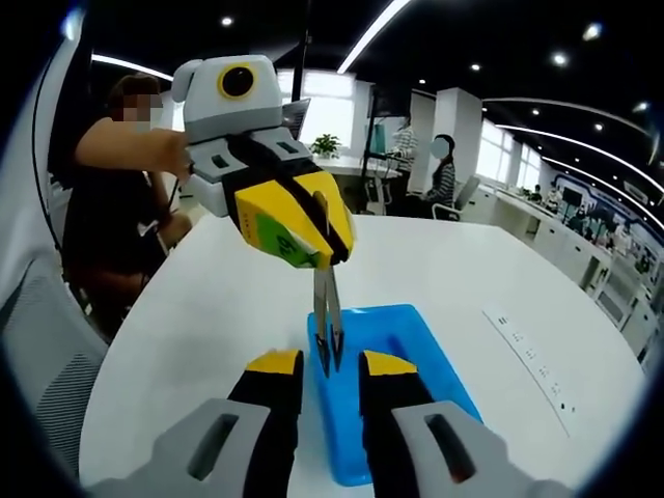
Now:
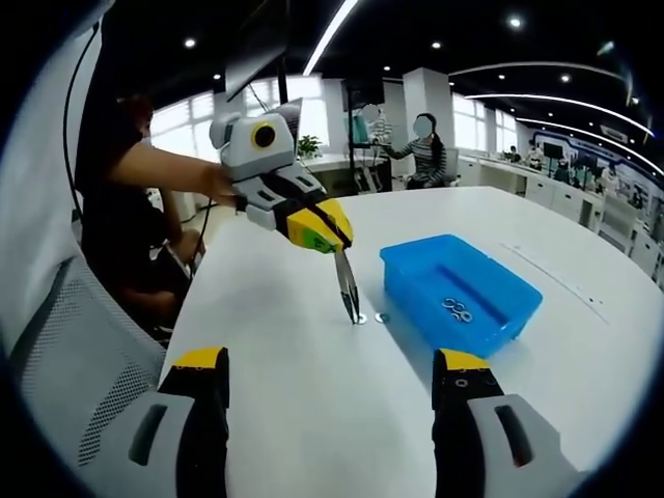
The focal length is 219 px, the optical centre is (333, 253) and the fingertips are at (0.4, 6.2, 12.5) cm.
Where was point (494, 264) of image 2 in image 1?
[444, 361]
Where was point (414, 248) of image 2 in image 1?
[367, 315]
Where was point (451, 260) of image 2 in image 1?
[405, 336]
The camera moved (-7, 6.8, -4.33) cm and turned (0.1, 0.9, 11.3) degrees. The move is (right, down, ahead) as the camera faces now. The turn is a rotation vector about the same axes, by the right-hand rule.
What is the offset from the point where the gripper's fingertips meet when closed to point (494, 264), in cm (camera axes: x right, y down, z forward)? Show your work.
Same point in image 1: (444, 361)
Lens distortion: too large to triangulate
Estimated depth ~ 20.8 cm
Right of the camera ~ 19.0 cm
Down from the camera ~ 1.3 cm
From the fingertips = (right, down, depth) - fingertips = (19.0, 1.3, 20.8) - (0.4, 6.2, 12.5) = (18.6, -4.9, 8.3) cm
Would the fingertips close on that exact spot? no
